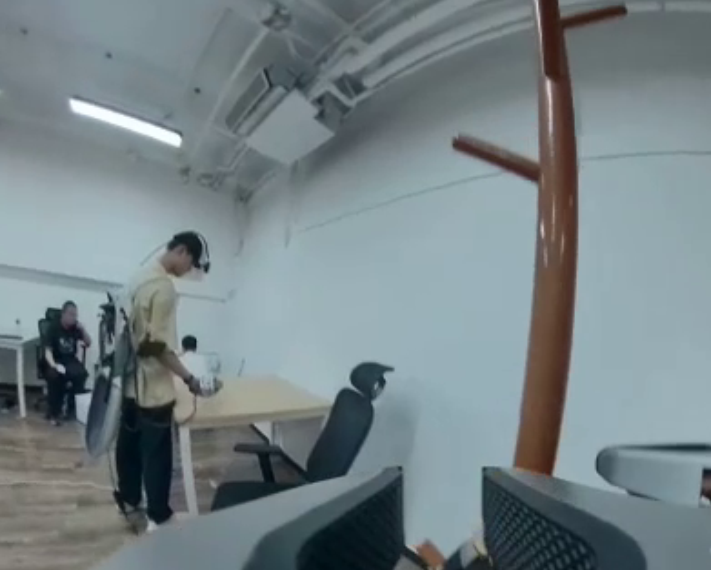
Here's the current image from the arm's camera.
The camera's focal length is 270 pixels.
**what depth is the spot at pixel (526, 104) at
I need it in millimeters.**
1289 millimeters

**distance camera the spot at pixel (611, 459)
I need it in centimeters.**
10.0 centimeters

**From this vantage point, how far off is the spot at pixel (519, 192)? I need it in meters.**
1.197 meters

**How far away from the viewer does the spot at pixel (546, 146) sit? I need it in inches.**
6.8 inches

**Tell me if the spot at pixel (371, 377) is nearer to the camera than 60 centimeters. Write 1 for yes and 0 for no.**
0

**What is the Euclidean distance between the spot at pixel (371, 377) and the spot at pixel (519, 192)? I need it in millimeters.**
1163 millimeters

